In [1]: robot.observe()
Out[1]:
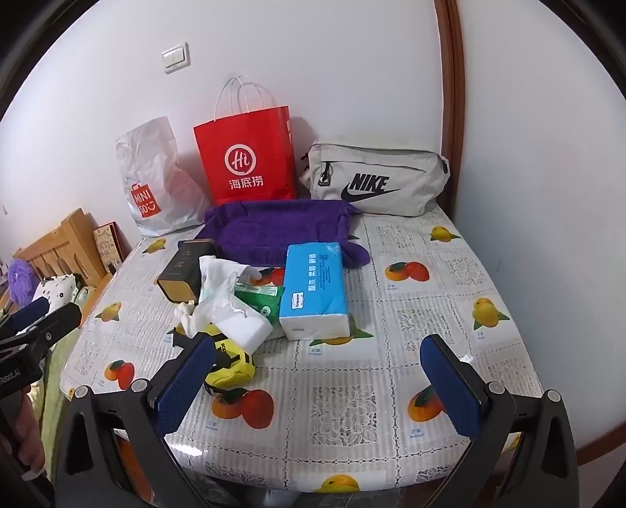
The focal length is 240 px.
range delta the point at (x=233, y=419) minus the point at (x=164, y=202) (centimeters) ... -27.6
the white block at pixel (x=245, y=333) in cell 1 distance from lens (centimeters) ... 27.8
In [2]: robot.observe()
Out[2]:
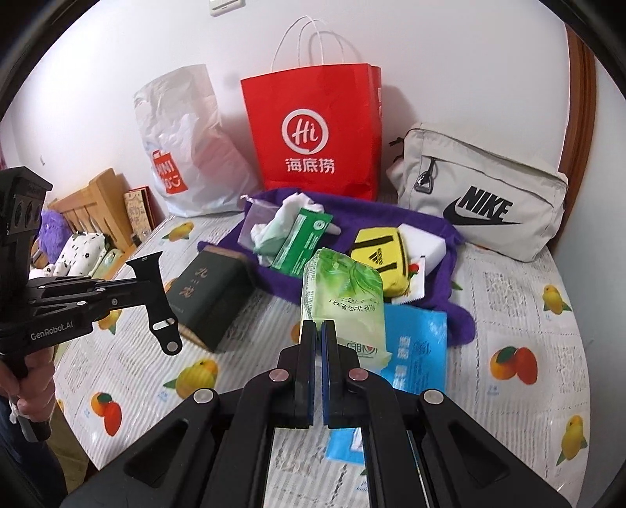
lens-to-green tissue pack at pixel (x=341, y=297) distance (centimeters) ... 14.4
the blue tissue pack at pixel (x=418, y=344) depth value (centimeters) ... 19.2
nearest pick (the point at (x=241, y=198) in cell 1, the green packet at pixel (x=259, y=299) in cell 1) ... green packet at pixel (x=259, y=299) in cell 1
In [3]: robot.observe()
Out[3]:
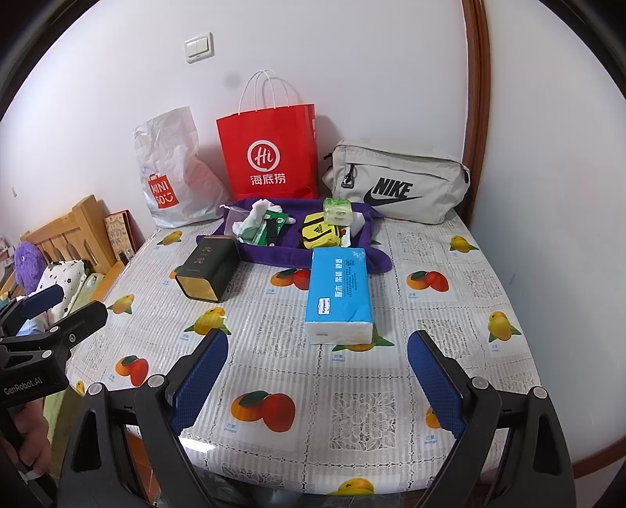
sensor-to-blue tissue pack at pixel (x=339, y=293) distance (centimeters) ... 32.3
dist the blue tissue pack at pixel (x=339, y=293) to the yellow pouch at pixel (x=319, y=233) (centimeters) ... 18.4
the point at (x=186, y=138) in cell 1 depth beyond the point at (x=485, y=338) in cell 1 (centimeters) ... 30.3
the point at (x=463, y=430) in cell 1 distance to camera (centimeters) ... 5.7
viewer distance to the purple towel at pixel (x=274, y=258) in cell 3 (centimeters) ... 45.5
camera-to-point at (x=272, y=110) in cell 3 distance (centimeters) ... 46.3
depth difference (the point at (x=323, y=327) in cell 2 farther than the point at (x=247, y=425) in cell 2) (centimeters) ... 6.3
